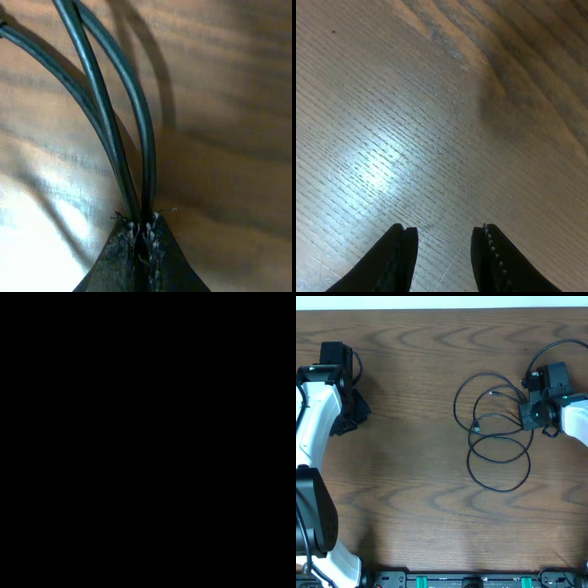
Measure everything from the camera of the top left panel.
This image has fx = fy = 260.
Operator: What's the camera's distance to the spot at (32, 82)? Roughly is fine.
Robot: 10 cm
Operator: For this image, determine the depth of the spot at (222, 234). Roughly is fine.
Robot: 10 cm
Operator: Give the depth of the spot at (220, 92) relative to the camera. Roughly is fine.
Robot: 10 cm
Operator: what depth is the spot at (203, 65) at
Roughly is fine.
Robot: 10 cm
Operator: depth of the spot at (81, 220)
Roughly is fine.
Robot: 10 cm
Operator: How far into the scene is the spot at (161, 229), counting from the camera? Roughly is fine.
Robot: 8 cm
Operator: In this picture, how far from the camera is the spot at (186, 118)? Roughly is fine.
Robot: 10 cm
